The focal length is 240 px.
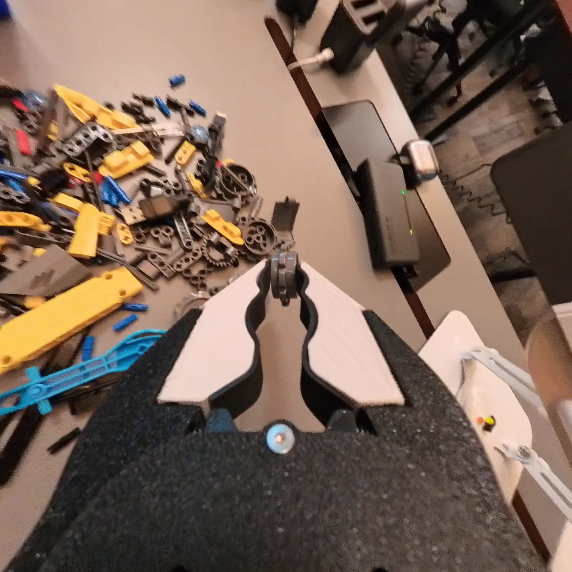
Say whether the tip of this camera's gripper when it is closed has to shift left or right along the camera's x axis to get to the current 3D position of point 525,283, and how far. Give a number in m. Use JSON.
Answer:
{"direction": "right", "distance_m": 1.852}

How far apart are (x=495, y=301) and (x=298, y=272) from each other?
39.8 cm

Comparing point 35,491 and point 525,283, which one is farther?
point 525,283

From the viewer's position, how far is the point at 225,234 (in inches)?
7.78

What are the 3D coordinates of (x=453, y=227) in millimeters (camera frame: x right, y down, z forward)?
(251, -87, 359)

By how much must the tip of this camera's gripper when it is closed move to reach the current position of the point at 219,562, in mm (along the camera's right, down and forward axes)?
(-10, 57, -115)

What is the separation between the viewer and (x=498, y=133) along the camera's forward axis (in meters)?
2.129

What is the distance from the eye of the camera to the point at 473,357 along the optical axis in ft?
0.958

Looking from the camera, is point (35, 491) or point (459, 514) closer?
point (459, 514)

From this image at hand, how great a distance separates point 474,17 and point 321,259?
2.295 meters

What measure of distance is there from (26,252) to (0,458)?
0.118 meters

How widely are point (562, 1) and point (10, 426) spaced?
162.8 cm

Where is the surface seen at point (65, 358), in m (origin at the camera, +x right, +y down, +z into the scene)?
(-0.141, 0.046, 0.153)

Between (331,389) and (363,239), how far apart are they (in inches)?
9.55

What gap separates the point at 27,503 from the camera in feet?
0.456

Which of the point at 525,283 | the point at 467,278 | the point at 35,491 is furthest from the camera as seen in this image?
the point at 525,283

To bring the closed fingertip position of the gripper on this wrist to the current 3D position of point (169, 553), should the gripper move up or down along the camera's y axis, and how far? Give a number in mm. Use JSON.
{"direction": "down", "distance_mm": 57}

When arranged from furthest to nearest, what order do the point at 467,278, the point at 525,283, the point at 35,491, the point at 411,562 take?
1. the point at 525,283
2. the point at 467,278
3. the point at 35,491
4. the point at 411,562

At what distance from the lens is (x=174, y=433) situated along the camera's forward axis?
5.6 centimetres

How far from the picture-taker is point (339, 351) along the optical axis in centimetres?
7.7

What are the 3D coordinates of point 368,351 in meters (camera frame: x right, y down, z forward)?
(0.027, 0.021, 0.078)

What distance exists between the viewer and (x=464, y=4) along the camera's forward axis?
7.424 feet

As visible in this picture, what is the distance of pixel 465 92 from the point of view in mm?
2024

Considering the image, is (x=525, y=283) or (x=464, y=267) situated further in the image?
(x=525, y=283)

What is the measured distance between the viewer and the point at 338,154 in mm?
298

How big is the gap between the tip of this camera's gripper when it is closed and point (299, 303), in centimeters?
8.7

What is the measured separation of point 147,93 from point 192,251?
0.488 feet
